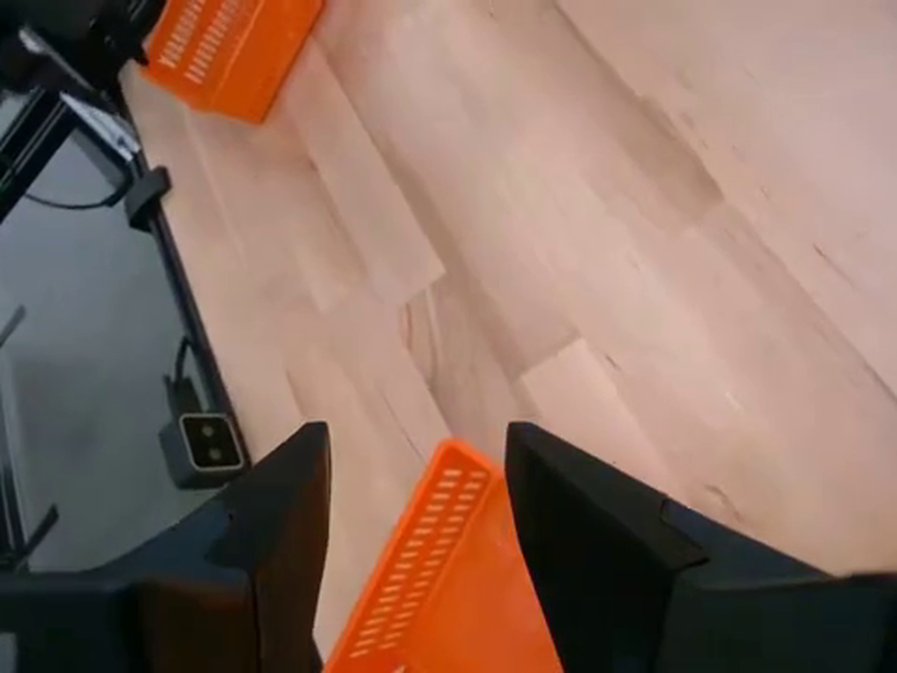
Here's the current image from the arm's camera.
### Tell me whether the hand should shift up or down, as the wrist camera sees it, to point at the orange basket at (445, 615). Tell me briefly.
Down, in the image.

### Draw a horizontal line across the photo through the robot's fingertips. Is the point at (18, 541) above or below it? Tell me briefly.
In the photo, the point at (18, 541) is below the robot's fingertips.

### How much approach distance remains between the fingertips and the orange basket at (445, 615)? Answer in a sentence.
That'd be 169 millimeters.

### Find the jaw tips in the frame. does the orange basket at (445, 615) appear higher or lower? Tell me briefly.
The orange basket at (445, 615) is lower in the frame.

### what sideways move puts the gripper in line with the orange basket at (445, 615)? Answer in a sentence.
It's 33 millimeters to the right.

